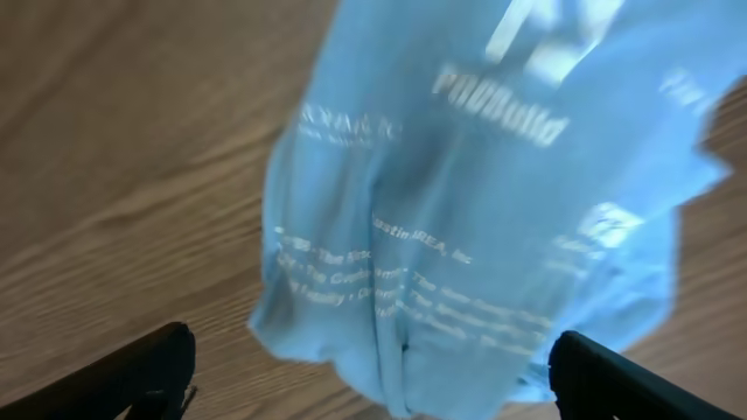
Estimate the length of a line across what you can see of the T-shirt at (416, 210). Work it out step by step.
Physical span ≈ 21.8 cm
Opposite edges: (263, 210), (678, 210)
Span in pixels = 678 - 263 = 415 px
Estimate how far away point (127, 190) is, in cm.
22.7
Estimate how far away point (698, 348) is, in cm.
22.0
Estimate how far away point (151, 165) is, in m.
0.221
